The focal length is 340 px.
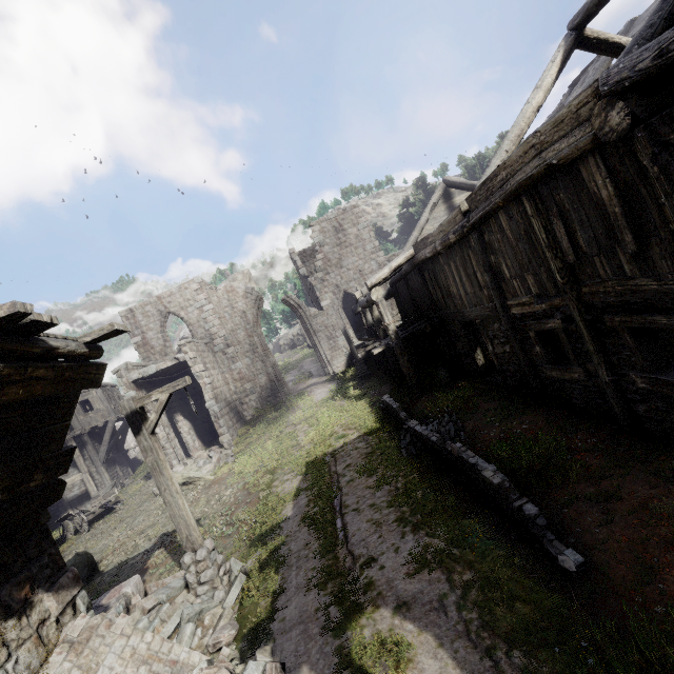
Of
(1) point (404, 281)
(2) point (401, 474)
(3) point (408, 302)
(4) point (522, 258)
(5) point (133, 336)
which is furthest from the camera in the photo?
(5) point (133, 336)

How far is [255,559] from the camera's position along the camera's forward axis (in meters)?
7.89

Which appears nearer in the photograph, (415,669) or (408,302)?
(415,669)

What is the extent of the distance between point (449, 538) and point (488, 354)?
9.65 metres

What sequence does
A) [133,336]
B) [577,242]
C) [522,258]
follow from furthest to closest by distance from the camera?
[133,336]
[522,258]
[577,242]

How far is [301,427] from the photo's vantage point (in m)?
16.3

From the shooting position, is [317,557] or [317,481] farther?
[317,481]

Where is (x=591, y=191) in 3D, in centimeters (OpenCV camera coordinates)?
(412, -237, 546)

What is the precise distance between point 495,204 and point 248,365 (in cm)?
1999

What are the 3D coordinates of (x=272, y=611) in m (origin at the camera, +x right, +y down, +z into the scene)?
(-1.16, 4.91, 6.03)

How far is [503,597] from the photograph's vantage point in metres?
4.54

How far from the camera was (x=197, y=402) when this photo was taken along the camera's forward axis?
23562 millimetres

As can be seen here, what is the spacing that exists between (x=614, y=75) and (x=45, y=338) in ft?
27.3

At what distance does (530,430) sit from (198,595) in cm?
820

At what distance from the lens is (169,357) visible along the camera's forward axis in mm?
23562

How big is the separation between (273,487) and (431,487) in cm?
598

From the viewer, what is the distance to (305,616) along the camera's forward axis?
5680mm

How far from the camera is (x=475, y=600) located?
4.60 meters

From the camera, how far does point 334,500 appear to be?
29.1ft

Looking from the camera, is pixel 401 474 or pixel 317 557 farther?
pixel 401 474

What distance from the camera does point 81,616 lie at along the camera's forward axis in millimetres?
5324

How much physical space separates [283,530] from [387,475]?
2953mm

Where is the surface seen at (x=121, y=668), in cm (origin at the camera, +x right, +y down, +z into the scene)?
(-326, 501, 509)
